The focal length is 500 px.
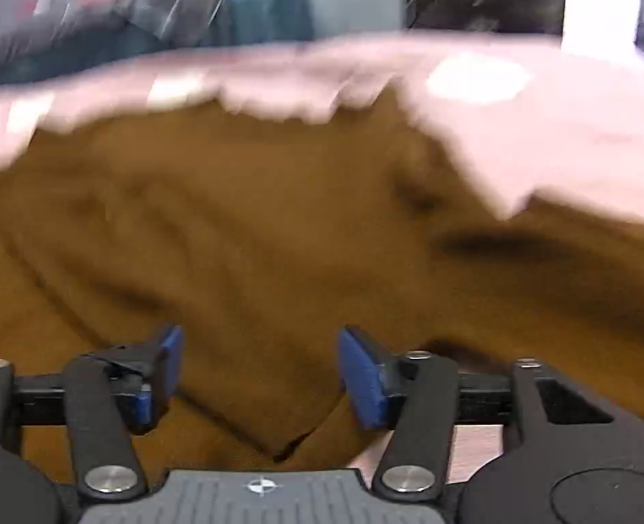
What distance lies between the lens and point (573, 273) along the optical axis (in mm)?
186

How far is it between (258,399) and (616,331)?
0.142m

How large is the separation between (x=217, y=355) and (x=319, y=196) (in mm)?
129

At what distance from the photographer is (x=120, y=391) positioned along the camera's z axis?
83 mm

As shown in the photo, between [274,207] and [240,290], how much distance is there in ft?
0.246

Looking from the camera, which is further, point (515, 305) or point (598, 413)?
point (515, 305)

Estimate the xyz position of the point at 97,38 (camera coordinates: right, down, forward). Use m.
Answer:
(-0.476, -0.476, 0.938)

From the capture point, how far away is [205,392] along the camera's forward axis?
0.654ft

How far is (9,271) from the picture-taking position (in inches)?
11.61

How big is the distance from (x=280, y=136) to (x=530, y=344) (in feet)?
0.930

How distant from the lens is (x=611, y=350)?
170 millimetres

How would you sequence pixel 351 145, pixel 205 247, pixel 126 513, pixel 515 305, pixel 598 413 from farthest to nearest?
pixel 351 145, pixel 205 247, pixel 515 305, pixel 598 413, pixel 126 513

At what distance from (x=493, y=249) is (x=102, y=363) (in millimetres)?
165

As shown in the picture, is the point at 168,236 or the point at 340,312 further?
the point at 168,236

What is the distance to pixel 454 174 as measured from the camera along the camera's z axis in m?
0.250

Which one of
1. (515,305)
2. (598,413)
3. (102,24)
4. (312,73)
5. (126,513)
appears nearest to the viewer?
(126,513)

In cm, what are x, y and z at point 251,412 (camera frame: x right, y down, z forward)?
(-2.6, 5.8, 18.7)

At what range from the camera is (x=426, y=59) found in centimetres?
40.7

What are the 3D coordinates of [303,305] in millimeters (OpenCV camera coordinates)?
(-8, 19, 227)

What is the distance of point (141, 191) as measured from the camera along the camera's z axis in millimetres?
340

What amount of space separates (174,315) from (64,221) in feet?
0.467

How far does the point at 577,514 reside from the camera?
5.1 cm

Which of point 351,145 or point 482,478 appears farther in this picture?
point 351,145
